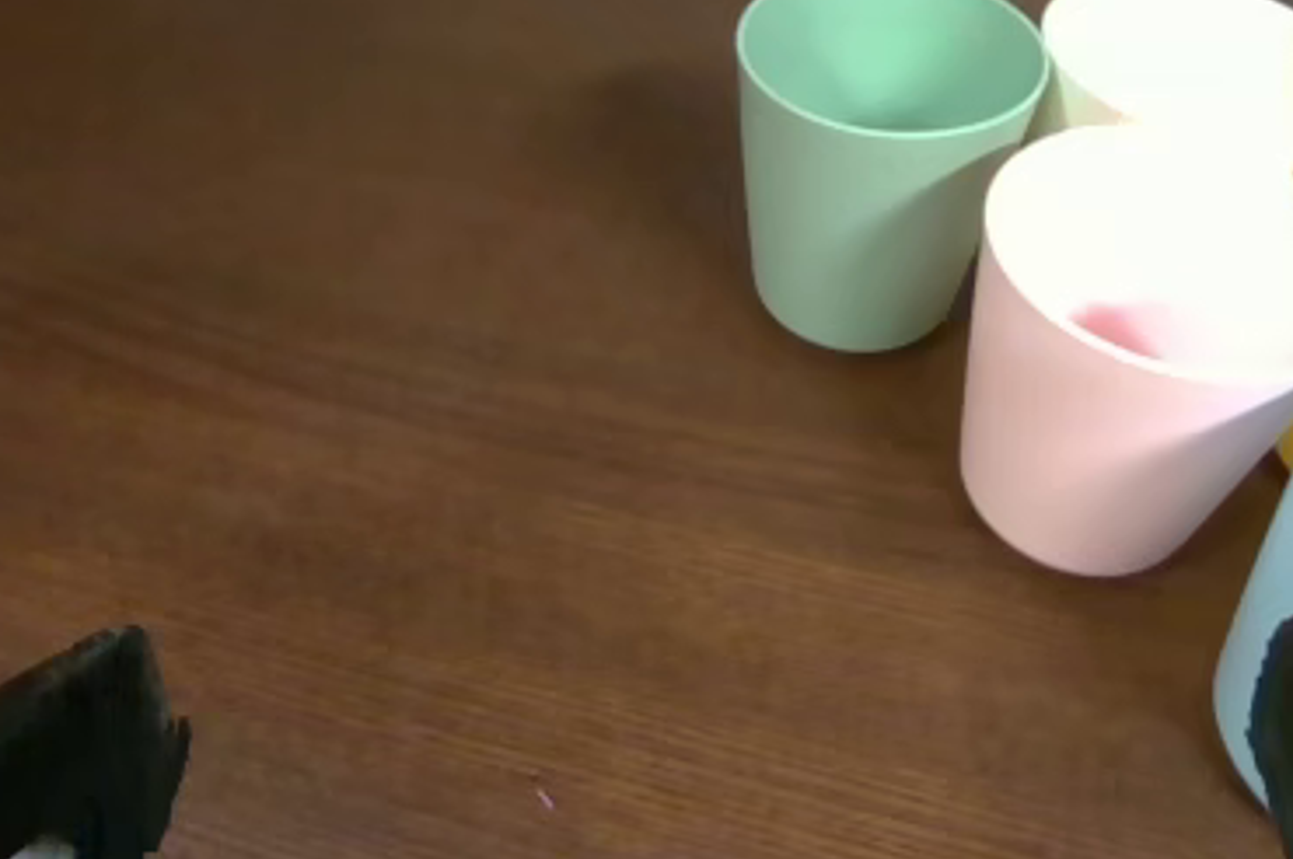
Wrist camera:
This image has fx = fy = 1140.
[request] Seen by the camera, which item is not farther right, the soft pink plastic cup at (1179,298) or the green cup at (889,54)?
[reply] The green cup.
[request] After rotating the frame by 180°, which direction from the soft pink plastic cup at (1179,298), right or left, would you look to find the green cup at (889,54)?
[reply] Right.
[request] Once the picture is rotated 180 degrees, which would have the smaller top-origin y pixel value, the green cup at (889,54) or the soft pink plastic cup at (1179,298)?
[reply] The soft pink plastic cup.
